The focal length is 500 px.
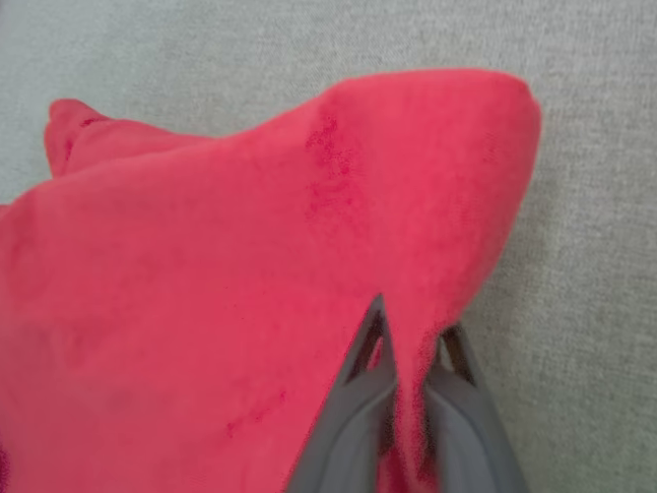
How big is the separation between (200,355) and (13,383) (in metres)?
0.071

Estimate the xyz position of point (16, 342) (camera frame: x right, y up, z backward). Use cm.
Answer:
(-9.6, -3.0, -17.2)

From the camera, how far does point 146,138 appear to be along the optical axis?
0.581ft

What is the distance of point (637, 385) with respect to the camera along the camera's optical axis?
0.329ft

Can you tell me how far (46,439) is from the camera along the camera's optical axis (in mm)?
172

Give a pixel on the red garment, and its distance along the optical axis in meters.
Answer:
(194,297), 0.152 meters

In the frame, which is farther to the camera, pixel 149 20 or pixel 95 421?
pixel 149 20

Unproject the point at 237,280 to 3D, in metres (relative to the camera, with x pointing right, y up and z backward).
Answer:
(-0.025, -0.009, -0.145)

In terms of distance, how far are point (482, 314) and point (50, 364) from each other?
0.131 m

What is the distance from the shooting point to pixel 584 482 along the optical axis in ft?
0.330

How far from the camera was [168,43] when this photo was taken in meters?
0.240

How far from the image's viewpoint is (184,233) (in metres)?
0.149

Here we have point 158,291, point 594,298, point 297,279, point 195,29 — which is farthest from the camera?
point 195,29

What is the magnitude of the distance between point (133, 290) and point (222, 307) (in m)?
0.032

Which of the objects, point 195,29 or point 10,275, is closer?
point 10,275

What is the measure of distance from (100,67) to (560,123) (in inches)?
8.93

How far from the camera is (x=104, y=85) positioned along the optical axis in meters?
0.253

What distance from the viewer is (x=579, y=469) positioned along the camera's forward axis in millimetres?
102
